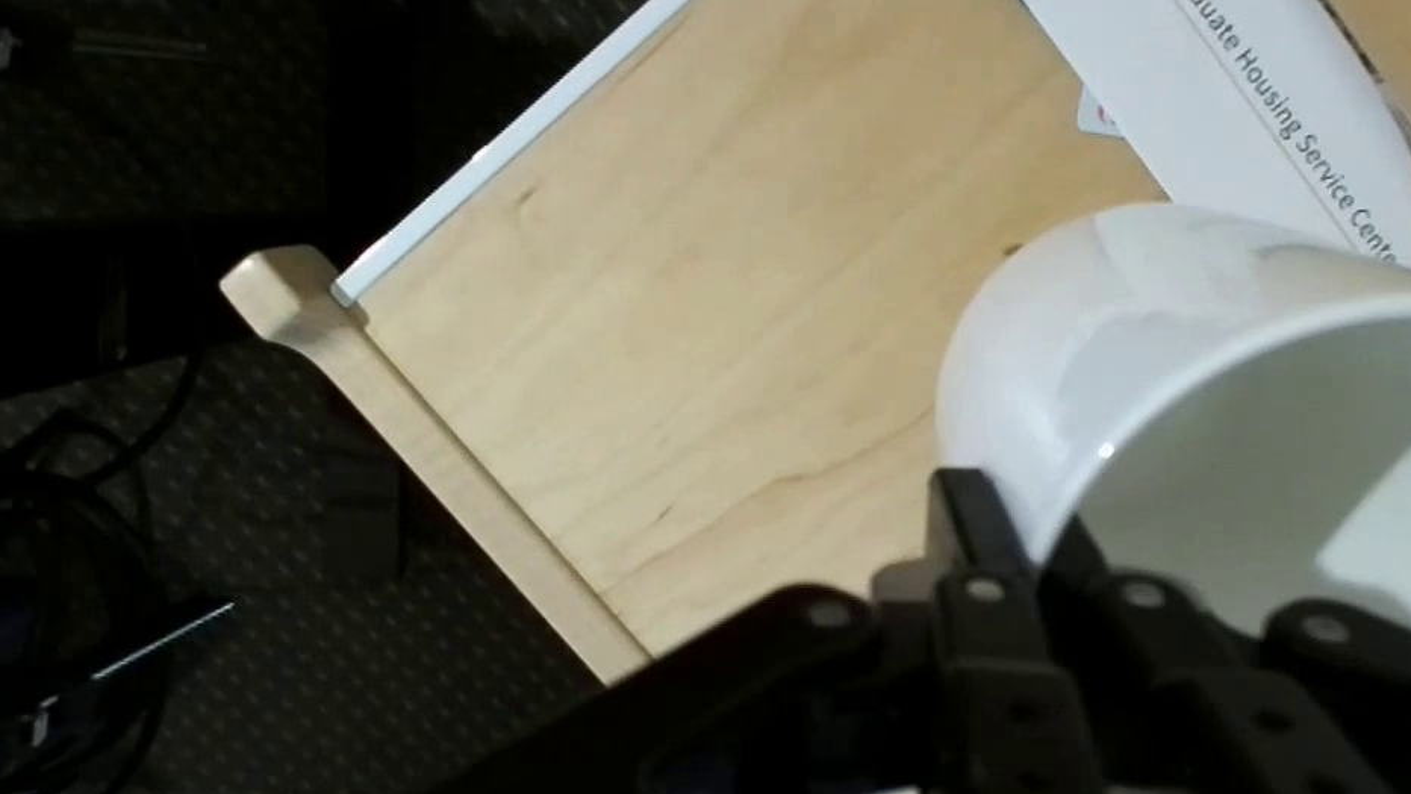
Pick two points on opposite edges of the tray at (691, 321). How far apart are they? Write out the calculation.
Actual size: about 24.9 cm
Opposite edges: (441, 500), (1075, 79)
Apparent size = sqrt((1075 - 441)^2 + (500 - 79)^2) = 761 px
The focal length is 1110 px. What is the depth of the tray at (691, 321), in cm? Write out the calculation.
Distance = focal length * actual size / apparent size = 1110 * 24.9 / 761 = 36.3 cm
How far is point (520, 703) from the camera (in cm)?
118.0
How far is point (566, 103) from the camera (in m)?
0.356
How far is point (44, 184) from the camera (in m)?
1.066
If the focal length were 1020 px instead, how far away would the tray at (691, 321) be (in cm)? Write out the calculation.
Distance = focal length * actual size / apparent size = 1020 * 24.9 / 761 = 33.4 cm
